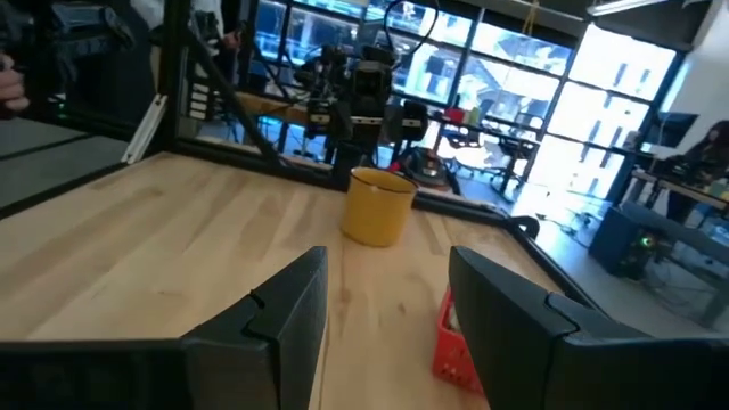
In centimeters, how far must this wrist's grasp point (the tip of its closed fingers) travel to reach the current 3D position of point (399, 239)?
48.0

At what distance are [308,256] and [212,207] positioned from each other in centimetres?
49.7

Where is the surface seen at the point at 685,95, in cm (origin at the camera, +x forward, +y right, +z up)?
(388.3, 342.7, 114.0)

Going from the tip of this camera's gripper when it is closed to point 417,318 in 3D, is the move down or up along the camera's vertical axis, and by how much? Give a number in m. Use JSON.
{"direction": "down", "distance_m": 0.110}

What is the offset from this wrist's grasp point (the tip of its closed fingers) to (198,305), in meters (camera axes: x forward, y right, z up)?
(0.238, -0.163, -0.078)

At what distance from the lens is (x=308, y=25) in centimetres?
369.4

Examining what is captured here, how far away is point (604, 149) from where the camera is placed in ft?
14.098

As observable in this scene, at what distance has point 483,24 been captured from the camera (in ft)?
13.587

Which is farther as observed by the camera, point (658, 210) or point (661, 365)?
point (658, 210)

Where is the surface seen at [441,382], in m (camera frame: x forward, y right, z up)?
(0.331, 0.072, -0.161)

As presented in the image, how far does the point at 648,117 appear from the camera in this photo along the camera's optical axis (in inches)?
162.36

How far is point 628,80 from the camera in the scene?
13.704 feet

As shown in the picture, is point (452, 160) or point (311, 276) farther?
point (452, 160)

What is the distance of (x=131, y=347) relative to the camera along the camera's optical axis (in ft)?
0.116

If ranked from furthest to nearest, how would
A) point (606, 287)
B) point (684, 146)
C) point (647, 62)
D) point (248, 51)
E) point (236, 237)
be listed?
point (647, 62) > point (684, 146) > point (606, 287) > point (248, 51) > point (236, 237)

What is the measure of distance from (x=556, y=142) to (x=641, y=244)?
1850mm

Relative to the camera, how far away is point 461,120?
424.0cm

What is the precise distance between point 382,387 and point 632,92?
516.7 cm

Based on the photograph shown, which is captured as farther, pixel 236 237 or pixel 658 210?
pixel 658 210

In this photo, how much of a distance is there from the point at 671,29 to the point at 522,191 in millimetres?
2314

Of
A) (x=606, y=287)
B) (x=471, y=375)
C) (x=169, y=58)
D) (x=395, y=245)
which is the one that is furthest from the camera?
(x=606, y=287)

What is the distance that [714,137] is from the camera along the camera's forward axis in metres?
2.920

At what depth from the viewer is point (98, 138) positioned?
0.719 m

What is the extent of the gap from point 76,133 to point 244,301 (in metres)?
0.839

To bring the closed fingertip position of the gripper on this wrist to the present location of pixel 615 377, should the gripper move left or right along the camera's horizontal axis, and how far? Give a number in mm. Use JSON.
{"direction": "right", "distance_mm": 21}

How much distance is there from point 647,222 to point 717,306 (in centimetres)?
67.5

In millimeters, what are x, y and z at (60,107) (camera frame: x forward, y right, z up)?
(731, -597, 190)
